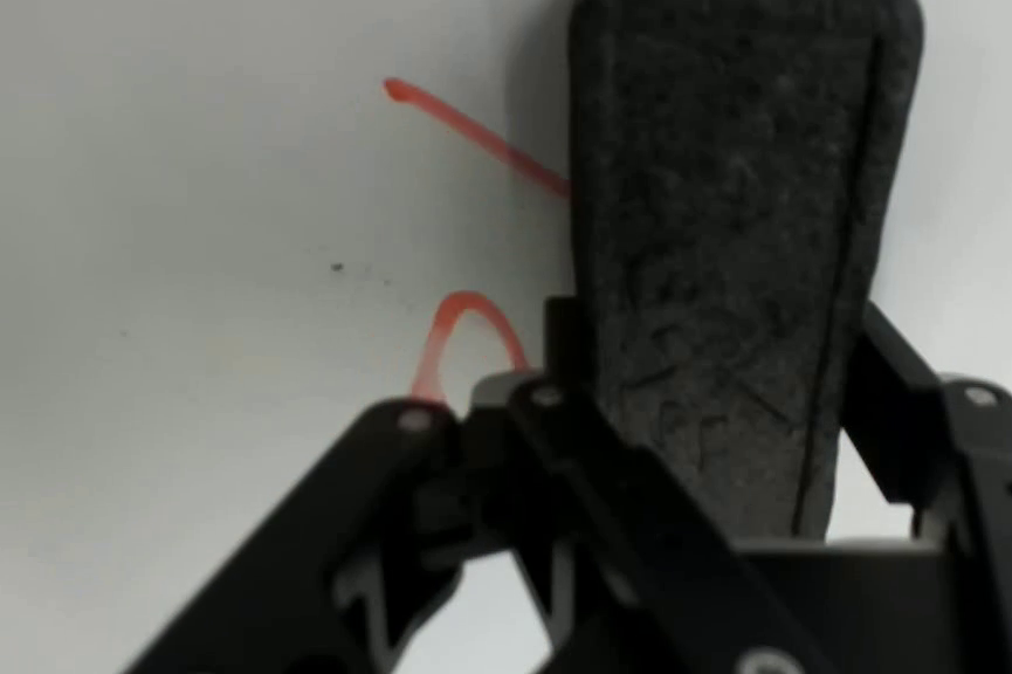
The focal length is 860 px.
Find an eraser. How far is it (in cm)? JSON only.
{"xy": [735, 171], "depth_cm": 13.1}
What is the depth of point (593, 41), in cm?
12.4
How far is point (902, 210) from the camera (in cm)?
17.3
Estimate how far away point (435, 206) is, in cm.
17.9
